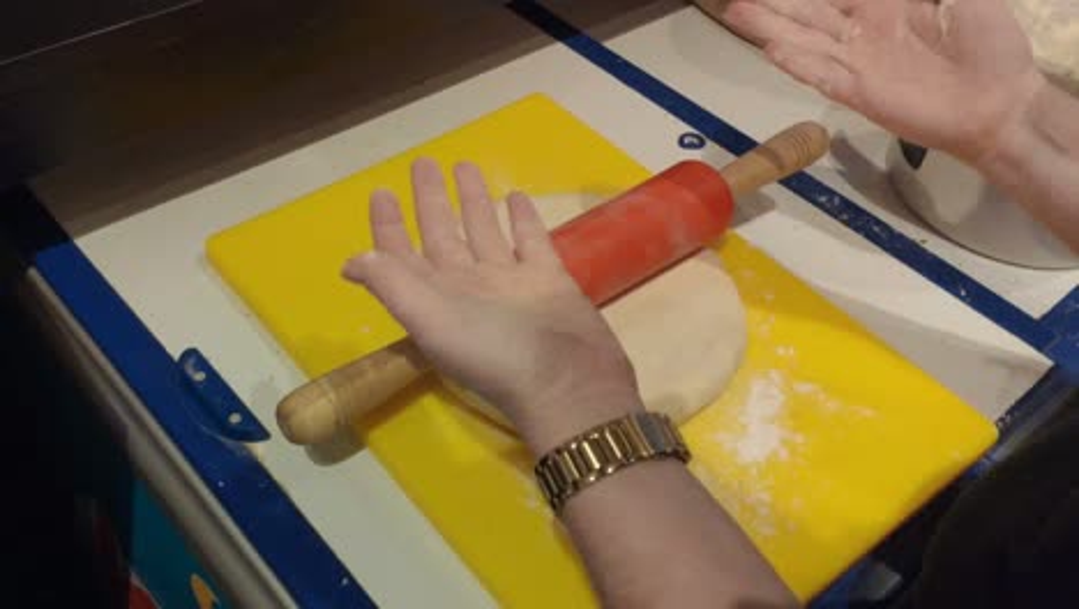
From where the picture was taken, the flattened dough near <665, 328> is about 99.8 cm away.
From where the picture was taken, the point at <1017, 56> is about 97.4 cm away.
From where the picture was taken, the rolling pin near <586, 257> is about 97.3 cm away.
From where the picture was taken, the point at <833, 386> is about 99.6 cm away.
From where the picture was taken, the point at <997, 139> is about 97.7 cm away.
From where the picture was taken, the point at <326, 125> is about 115.4 cm away.
